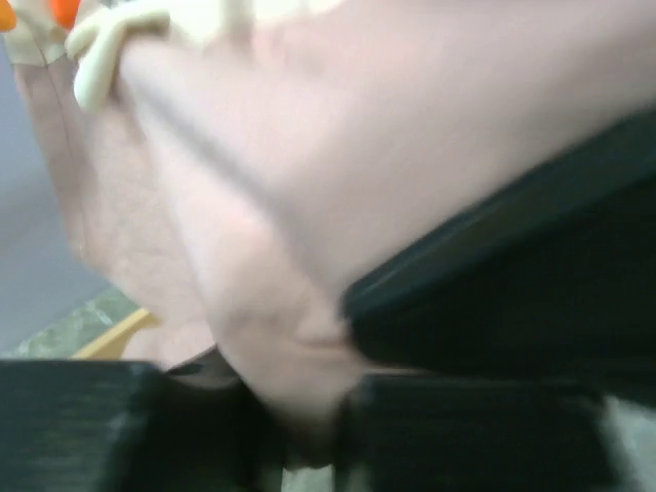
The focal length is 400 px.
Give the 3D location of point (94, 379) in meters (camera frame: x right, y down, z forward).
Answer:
(-0.019, 0.011, 0.033)

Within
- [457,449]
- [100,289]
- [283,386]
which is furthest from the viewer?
[100,289]

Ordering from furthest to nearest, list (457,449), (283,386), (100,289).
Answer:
(100,289) > (283,386) > (457,449)

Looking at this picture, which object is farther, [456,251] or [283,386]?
[283,386]

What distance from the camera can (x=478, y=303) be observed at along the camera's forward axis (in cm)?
4.5

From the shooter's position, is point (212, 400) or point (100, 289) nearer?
point (212, 400)

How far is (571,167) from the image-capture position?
38mm

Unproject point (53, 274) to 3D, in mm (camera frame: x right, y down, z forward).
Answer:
(-353, 33, 514)

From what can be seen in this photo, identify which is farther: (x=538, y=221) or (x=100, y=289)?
(x=100, y=289)

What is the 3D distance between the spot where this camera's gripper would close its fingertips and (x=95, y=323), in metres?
0.50

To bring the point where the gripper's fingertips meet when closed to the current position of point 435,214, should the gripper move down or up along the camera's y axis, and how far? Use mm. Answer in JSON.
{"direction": "up", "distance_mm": 22}

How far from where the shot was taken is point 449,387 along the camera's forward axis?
0.03m

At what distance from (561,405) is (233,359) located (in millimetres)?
58

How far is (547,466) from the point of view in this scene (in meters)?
0.03

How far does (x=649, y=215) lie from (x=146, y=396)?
1.81 inches

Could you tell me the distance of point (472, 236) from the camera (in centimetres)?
4.4

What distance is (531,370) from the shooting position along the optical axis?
5.3 cm

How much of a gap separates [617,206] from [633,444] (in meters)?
0.53

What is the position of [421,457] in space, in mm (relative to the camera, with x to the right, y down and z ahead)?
(7, 15, 29)

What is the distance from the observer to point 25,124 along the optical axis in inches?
16.18

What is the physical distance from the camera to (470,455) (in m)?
0.03

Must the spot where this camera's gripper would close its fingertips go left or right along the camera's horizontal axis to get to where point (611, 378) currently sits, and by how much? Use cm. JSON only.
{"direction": "right", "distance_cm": 4.3}

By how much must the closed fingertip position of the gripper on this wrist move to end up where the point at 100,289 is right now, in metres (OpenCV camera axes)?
(-0.318, 0.041, 0.423)

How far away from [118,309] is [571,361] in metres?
0.60

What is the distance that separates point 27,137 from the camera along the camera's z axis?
16.48 inches
